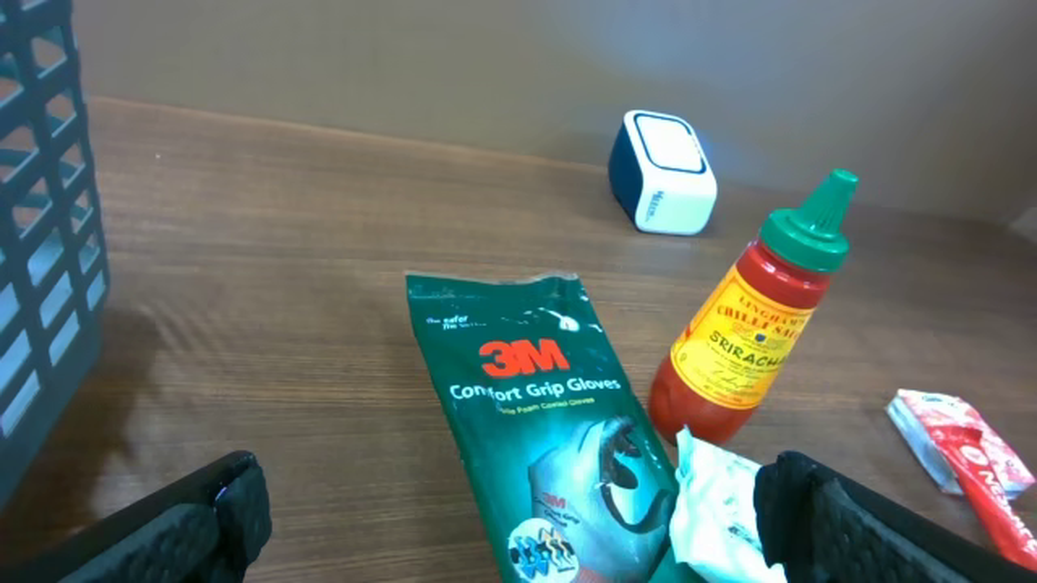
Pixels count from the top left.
1. Is the bottle narrower than 3 cm or not?
no
2. Considering only the image's vertical axis, to reach the green round lid, which way does the bottle need to move?
up
3. Camera stays still; the green round lid moves. Right or left to be horizontally centred?
left
